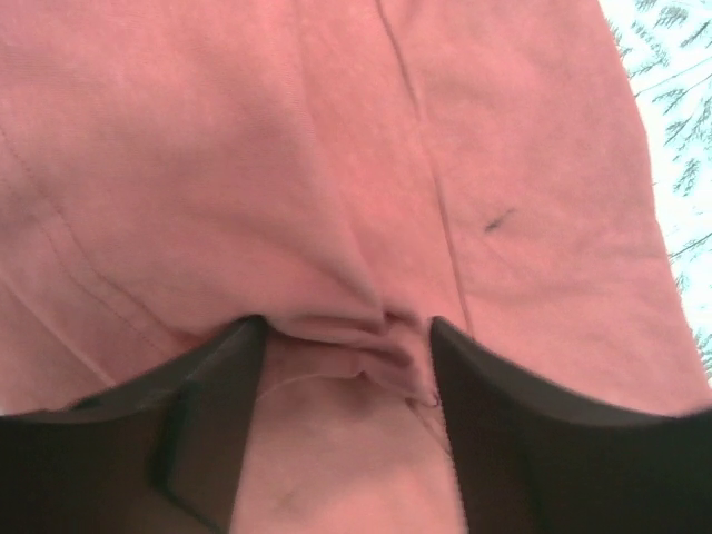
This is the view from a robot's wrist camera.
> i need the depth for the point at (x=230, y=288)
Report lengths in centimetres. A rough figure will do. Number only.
13
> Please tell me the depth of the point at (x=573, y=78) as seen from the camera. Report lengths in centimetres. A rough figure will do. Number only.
17
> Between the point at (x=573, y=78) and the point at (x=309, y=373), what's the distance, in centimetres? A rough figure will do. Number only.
15
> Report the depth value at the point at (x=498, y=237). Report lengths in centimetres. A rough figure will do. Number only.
17
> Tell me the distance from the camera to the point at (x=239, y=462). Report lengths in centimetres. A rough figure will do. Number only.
12
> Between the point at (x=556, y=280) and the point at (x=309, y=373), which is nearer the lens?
point at (x=309, y=373)
